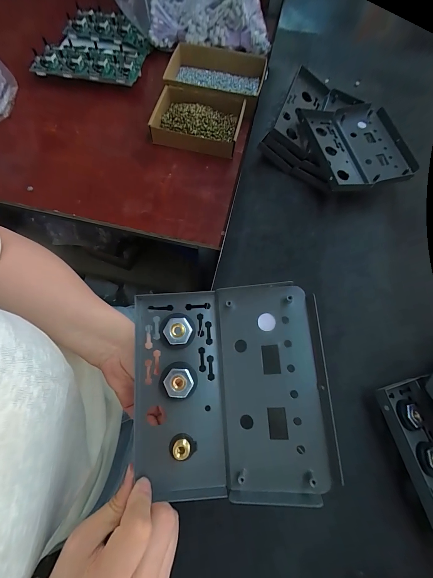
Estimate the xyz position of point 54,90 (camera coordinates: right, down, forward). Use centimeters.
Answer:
(-37.5, -46.0, 58.2)

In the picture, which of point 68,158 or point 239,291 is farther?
point 68,158

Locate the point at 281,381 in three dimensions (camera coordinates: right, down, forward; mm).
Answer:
(52, 75, 203)

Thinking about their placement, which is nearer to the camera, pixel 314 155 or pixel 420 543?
pixel 420 543

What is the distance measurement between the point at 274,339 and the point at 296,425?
0.066 meters

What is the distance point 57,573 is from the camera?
0.158 meters

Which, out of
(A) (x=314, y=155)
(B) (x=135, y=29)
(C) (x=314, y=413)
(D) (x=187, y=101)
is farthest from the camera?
(B) (x=135, y=29)

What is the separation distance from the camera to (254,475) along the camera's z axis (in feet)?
0.627

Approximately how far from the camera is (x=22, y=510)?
16.7 centimetres

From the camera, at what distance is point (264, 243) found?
37.6 cm

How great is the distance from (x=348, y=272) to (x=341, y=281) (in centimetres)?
1.8

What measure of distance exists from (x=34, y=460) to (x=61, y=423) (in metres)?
0.028

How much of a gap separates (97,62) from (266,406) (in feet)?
2.423

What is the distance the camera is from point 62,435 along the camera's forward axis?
0.675 ft

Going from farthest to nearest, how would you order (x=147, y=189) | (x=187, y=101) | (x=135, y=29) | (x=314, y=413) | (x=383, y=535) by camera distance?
(x=135, y=29)
(x=187, y=101)
(x=147, y=189)
(x=383, y=535)
(x=314, y=413)

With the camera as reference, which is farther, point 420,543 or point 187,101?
point 187,101

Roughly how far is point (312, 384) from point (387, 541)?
21.2cm

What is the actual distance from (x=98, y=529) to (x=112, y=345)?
139 millimetres

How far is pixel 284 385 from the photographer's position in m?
0.202

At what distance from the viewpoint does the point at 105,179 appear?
1.620 feet

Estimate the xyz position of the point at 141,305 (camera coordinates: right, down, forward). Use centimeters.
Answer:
(-6.9, 1.6, 23.4)

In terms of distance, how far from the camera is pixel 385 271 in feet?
1.218

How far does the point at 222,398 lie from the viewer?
0.695ft
